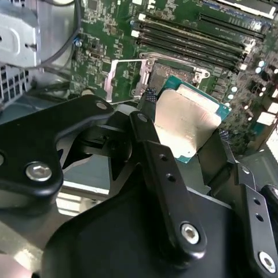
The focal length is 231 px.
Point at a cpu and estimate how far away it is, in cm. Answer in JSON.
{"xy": [186, 124], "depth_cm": 14.7}
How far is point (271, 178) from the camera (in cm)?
29.7
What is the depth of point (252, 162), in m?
0.337
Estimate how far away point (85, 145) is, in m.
0.100
